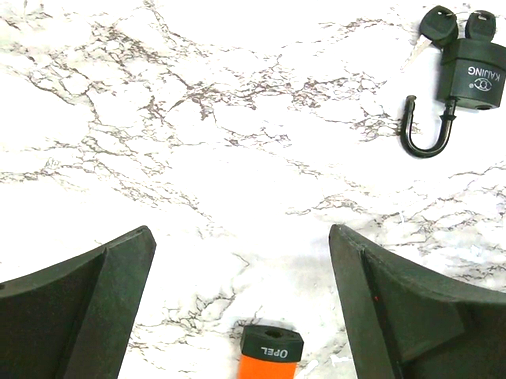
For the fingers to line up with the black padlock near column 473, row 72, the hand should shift 18.7 cm right.
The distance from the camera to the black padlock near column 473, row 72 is 25.2 cm.
